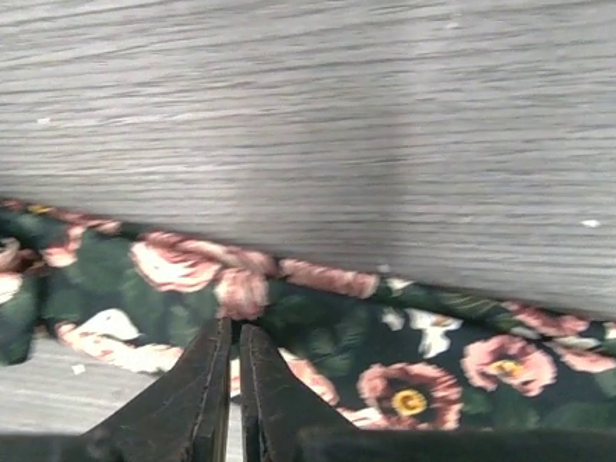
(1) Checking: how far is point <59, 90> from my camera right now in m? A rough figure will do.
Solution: Relative to the camera, point <59, 90> sits at a depth of 0.16 m.
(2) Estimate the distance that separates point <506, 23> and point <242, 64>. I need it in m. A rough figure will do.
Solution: From point <506, 23> to point <242, 64> it is 0.06 m.
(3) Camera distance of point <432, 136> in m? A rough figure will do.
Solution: Seen from the camera, point <432, 136> lies at a depth of 0.14 m.
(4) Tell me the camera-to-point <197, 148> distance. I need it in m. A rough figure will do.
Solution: Along the camera's viewing axis, point <197, 148> is 0.15 m out.
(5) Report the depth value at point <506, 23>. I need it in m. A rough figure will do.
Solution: Point <506, 23> sits 0.13 m from the camera.
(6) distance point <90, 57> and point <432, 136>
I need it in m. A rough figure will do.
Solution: The distance from point <90, 57> to point <432, 136> is 0.09 m.
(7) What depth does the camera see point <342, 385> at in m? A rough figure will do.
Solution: From the lens, point <342, 385> is about 0.15 m away.
